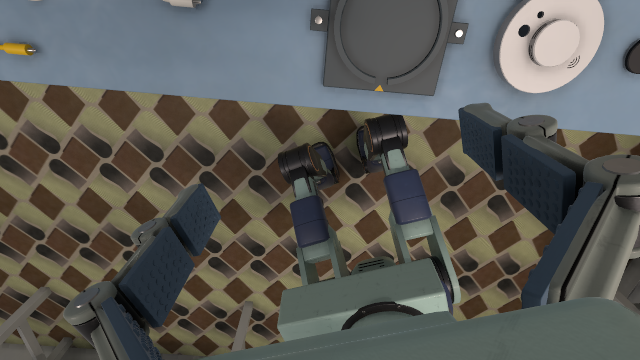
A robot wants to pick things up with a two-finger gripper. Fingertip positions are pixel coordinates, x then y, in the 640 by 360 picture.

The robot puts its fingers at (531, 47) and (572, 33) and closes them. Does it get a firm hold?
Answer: No

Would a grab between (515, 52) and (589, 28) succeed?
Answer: Yes

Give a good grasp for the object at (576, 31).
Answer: [[537, 75], [565, 8]]

